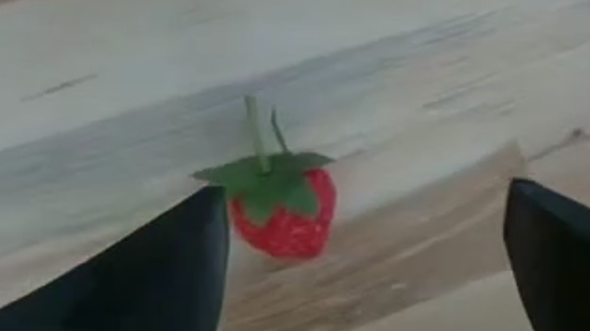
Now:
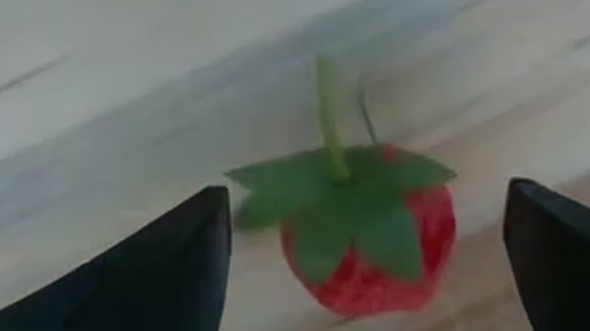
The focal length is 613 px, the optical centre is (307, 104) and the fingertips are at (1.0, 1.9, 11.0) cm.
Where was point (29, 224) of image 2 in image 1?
[53, 186]
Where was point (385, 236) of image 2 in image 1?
[298, 197]
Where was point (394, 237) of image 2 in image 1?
[307, 205]
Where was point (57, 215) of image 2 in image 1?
[75, 181]
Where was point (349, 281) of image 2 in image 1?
[277, 231]
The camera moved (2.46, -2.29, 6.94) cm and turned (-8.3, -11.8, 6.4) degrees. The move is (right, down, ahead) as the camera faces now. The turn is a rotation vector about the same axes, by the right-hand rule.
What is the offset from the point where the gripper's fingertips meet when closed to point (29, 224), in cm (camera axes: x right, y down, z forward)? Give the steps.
Same point in image 1: (53, 186)
Lens distortion: small
Without the rotation = (53, 186) rotated by (8.3, 11.8, -6.4) degrees = (198, 113)
Disparity in x = 198 - 29 = 169 px
Pixels from centre = 198 - 307 = -109 px
Depth = (focal length × move right - pixels from centre × move ahead) / disparity = (613 × 2.46 - (-109) × 6.94) / 169 = (1507.98 - (-756.46)) / 169 = 2264.44 / 169 = 13.4 cm
Right of the camera = (x - centre x) × depth / focal length = (29 - 307) × 13.4 / 613 = -6.1 cm
Down from the camera = (y - centre y) × depth / focal length = (224 - 104) × 13.4 / 613 = 2.6 cm
From the fingertips = (right, down, depth) - fingertips = (-6.1, 2.6, 13.4) - (1.0, 1.9, 11.0) = (-7.1, 0.7, 2.4) cm
Between the fingers? no
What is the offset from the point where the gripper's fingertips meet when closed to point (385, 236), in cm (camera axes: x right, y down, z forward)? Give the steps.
Same point in image 1: (298, 197)
Lens distortion: small
Without the rotation = (298, 197) rotated by (8.3, 11.8, -6.4) degrees = (431, 102)
Disparity in y = 102 - 236 = -134 px
Pixels from centre = 102 - 104 = -2 px
Depth = (focal length × move down - pixels from centre × move ahead) / disparity = (613 × (-2.29) - (-2) × 6.94) / (-134) = (-1403.77 - (-13.88)) / (-134) = -1389.89 / (-134) = 10.4 cm
Right of the camera = (x - centre x) × depth / focal length = (385 - 307) × 10.4 / 613 = 1.3 cm
Down from the camera = (y - centre y) × depth / focal length = (236 - 104) × 10.4 / 613 = 2.2 cm
From the fingertips = (right, down, depth) - fingertips = (1.3, 2.2, 10.4) - (1.0, 1.9, 11.0) = (0.3, 0.3, -0.6) cm
Between the fingers? yes
